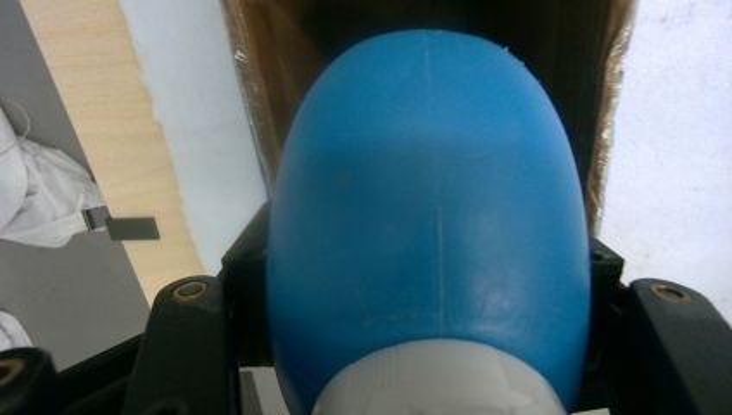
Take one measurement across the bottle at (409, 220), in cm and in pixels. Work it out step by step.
Actual span ≈ 6.0 cm
Edge pixels: (270, 225), (583, 215)
Span in pixels = √((583 - 270)² + (225 - 215)²) = 313 px
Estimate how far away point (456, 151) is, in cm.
6.6
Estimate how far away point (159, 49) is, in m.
0.253
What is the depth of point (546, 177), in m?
0.068
